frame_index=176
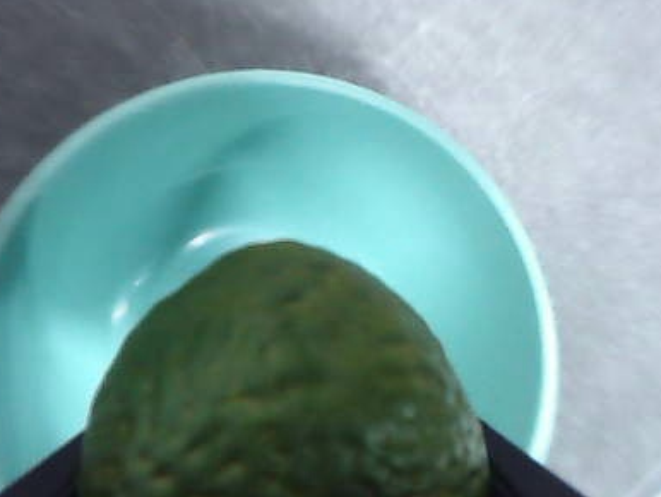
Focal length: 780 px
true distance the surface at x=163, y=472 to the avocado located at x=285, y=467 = 1.3 cm
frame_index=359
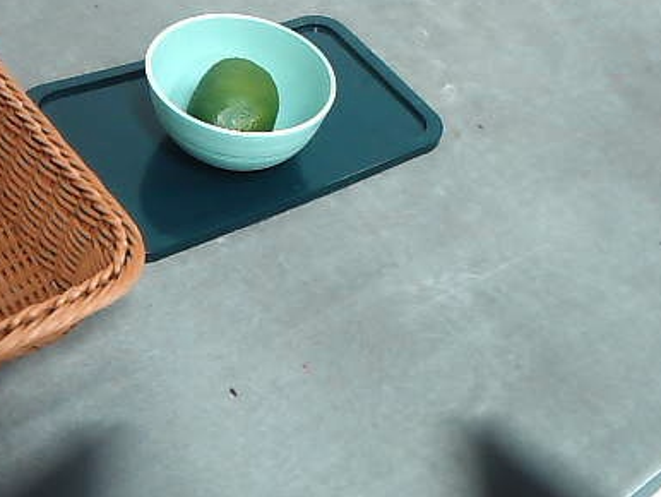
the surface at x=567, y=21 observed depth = 71.9 cm
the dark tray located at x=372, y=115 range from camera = 57.4 cm
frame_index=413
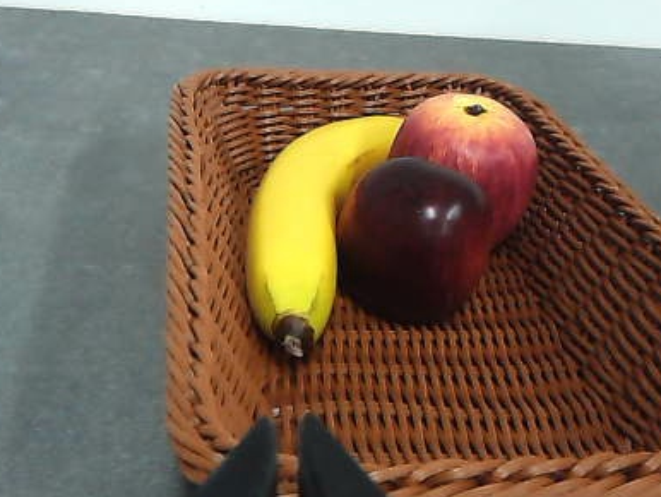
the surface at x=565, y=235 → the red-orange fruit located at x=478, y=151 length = 5.5 cm
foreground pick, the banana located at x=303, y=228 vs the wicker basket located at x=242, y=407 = the wicker basket
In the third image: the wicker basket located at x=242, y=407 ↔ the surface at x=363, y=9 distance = 53.5 cm
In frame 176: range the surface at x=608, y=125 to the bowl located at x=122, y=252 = 14.1 cm
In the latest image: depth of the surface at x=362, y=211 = 31.1 cm
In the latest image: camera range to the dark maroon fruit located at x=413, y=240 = 29.9 cm
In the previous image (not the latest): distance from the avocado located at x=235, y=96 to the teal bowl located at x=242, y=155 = 4.4 cm
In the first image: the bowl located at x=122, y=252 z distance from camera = 19.1 cm
